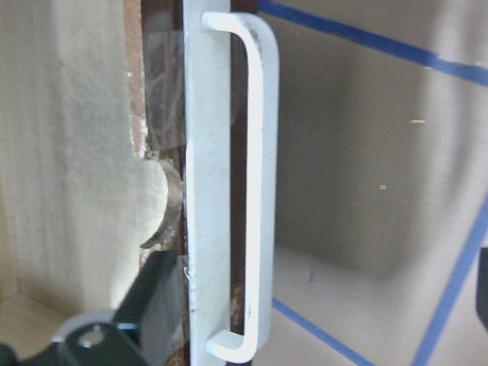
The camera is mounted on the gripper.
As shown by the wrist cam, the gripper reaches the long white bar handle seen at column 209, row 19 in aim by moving up.
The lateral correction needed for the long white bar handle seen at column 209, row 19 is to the left.
